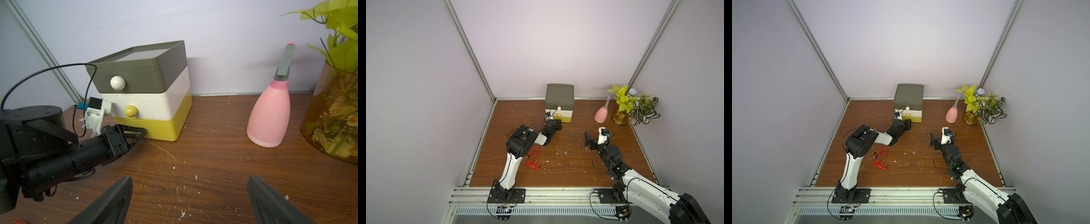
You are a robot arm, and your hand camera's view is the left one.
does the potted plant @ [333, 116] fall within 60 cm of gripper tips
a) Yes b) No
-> a
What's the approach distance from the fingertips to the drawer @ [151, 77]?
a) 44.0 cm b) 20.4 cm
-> b
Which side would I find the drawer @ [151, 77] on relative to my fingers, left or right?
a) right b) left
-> b
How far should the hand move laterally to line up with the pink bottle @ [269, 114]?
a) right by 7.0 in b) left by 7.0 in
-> a
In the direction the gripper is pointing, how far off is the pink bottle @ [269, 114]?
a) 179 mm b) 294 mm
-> a
